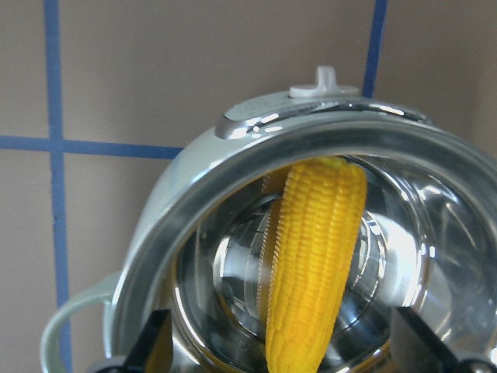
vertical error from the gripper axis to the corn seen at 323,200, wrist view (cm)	4 up
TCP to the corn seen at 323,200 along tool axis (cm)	6
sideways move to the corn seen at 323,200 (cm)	3 to the right
